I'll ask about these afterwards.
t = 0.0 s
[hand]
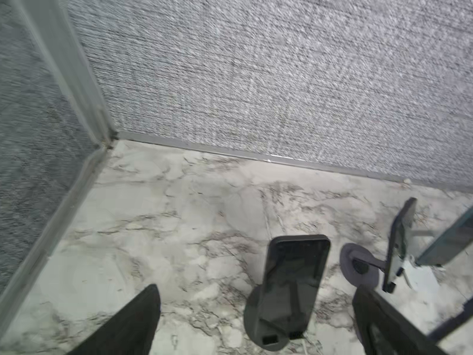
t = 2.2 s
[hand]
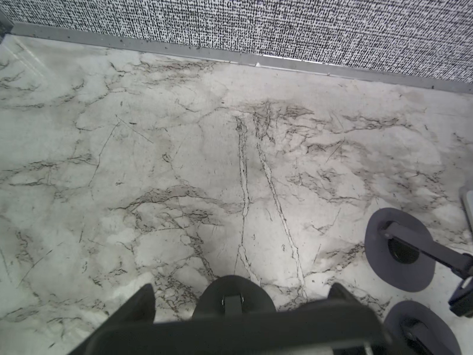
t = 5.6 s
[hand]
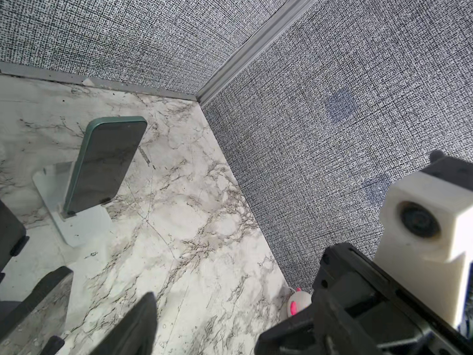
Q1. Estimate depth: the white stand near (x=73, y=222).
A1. Estimated at 30.7 cm.

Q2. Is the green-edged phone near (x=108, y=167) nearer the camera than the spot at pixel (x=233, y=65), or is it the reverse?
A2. Looks like the green-edged phone near (x=108, y=167).

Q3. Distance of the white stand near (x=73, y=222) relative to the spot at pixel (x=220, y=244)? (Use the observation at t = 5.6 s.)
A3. Best guess: 30.5 cm.

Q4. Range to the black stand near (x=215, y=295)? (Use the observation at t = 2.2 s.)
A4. 19.7 cm, roughly.

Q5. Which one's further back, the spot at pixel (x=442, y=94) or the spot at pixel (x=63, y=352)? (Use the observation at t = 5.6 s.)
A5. It would be the spot at pixel (x=442, y=94).

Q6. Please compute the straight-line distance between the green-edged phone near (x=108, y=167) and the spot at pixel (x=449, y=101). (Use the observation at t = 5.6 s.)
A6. I'd say 68.5 cm.

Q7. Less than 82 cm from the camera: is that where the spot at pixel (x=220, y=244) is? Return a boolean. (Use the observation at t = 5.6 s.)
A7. True

